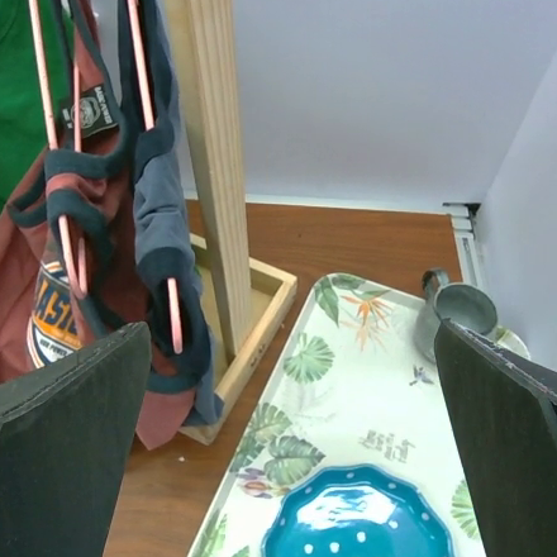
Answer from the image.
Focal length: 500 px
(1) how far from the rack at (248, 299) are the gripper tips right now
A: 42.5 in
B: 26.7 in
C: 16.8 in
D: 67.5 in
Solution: C
